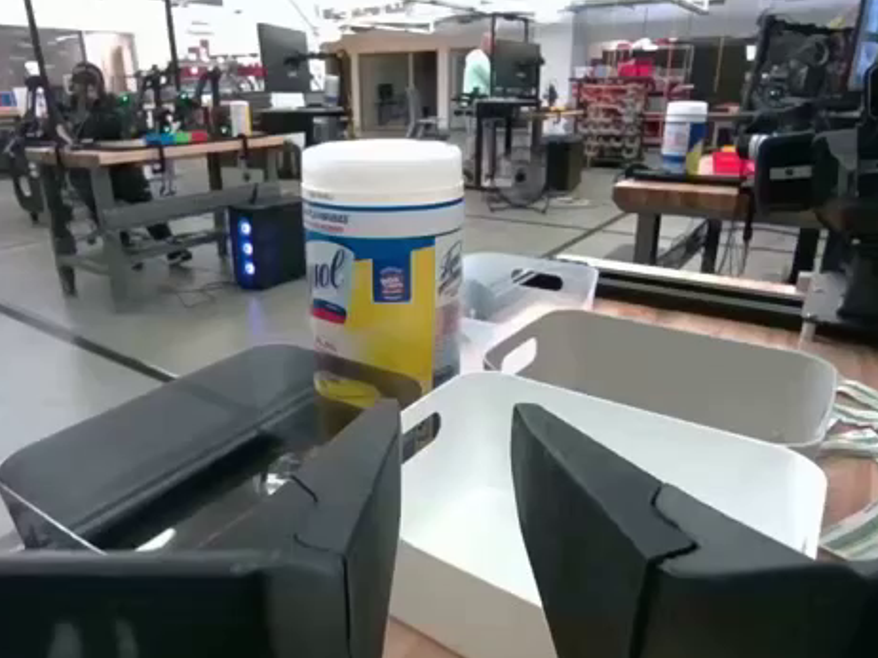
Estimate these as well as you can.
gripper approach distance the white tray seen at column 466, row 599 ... 11.2 cm
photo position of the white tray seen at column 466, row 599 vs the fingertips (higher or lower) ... lower
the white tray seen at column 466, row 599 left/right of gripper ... right
